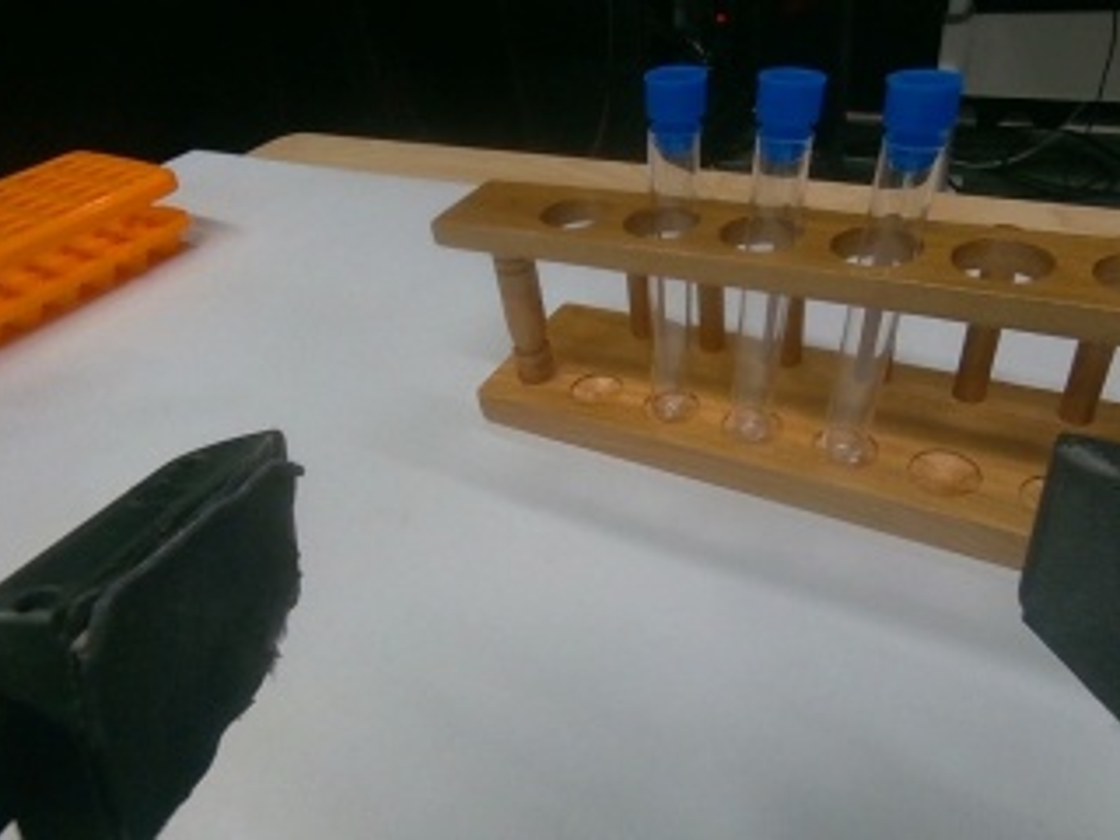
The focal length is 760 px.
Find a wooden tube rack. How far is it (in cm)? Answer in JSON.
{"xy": [950, 484], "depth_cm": 22.3}
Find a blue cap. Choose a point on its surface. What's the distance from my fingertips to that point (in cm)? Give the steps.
Where the fingertips would meet: at (639, 463), depth ~ 11.2 cm
Blue cap: at (922, 92), depth ~ 16.7 cm
Forward = object depth - fingertip depth = 16.7 - 11.2 = 5.5 cm
Right of the fingertips ~ 6.7 cm
Down from the fingertips ~ -7.9 cm
Straight-line distance = sqrt(forward**2 + right**2 + down**2) = sqrt(5.5**2 + 6.7**2 + (-7.9)**2) = 11.7 cm
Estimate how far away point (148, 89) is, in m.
1.19
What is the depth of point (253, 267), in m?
0.44
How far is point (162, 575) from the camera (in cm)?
6.4
